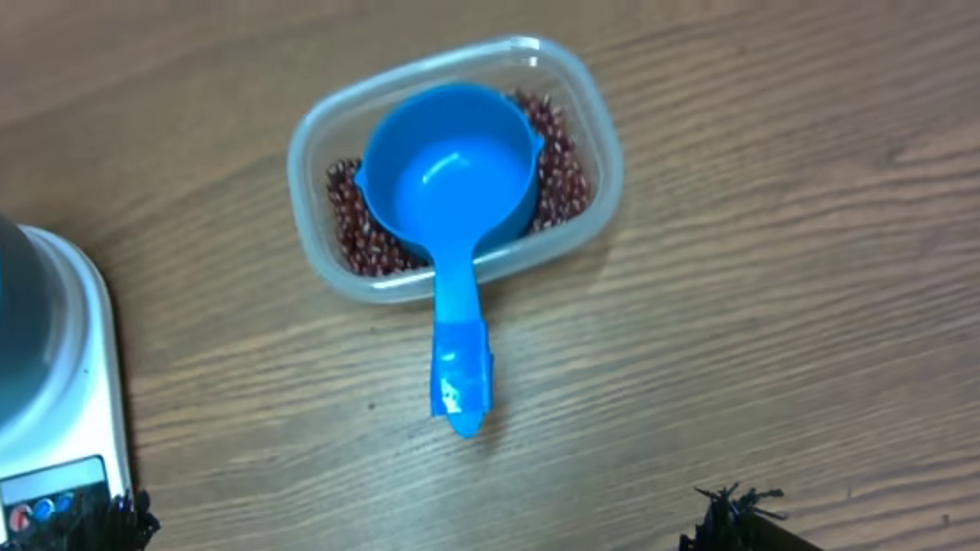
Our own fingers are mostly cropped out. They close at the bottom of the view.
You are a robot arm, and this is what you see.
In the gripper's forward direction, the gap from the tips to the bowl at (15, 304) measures 7.2 in.
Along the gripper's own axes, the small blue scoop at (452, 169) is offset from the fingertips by 0.7 in right, 0.5 in up and 10.2 in forward.
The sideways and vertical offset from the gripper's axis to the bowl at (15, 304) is 7.8 in left and 1.6 in down.
